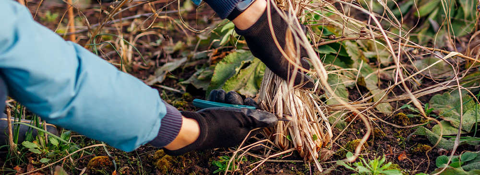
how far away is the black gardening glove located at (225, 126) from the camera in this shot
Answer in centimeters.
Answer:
Estimated at 69.5 centimeters.
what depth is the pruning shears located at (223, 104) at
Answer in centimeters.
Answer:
The pruning shears located at (223, 104) sits about 78.3 centimeters away.
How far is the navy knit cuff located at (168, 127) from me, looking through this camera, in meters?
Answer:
It's 0.635 meters away.
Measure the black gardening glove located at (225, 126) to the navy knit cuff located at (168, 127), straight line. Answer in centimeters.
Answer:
Close to 10.3 centimeters.
